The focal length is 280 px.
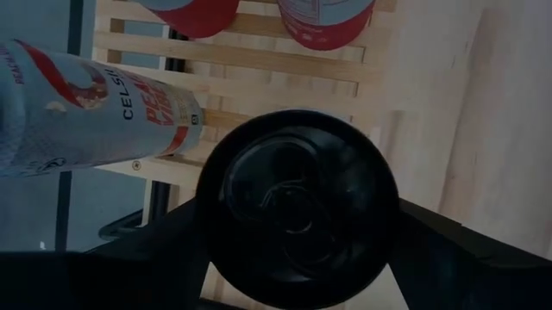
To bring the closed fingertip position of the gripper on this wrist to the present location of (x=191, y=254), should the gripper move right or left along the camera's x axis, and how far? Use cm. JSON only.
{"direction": "left", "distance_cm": 3.4}

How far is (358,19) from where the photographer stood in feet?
0.550

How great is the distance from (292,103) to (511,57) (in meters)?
0.315

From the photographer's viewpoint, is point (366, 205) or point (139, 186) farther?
point (139, 186)

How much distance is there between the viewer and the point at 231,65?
23.0 centimetres

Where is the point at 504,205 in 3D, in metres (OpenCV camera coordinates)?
(0.296, 0.062, 0.361)

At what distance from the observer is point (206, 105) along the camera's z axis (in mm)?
237

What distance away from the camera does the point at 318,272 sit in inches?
3.57

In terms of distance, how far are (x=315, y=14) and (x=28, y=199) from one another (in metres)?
1.928

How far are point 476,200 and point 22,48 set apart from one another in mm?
453

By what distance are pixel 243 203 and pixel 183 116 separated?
131mm

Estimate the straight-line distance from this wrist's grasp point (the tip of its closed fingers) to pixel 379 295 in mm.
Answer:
364

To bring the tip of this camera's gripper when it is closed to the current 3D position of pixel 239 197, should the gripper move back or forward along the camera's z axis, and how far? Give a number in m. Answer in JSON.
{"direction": "back", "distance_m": 0.018}

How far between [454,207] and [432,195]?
32mm

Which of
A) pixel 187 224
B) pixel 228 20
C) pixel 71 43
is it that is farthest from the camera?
pixel 71 43

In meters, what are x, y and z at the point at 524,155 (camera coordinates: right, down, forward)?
(0.315, -0.003, 0.352)

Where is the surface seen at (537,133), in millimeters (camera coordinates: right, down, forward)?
(327, -30, 347)

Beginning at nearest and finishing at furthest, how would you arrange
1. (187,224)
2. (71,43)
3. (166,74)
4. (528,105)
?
(187,224)
(166,74)
(528,105)
(71,43)

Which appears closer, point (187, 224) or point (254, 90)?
point (187, 224)

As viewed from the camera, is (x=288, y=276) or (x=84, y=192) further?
(x=84, y=192)

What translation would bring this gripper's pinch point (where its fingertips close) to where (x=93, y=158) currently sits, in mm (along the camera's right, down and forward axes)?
(-99, -19, 24)

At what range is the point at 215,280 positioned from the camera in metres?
0.435

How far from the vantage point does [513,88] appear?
0.347 meters

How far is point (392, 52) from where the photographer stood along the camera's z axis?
0.366 metres

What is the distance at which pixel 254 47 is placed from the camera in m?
0.227

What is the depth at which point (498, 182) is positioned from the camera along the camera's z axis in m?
0.359

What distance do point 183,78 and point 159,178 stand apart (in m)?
0.092
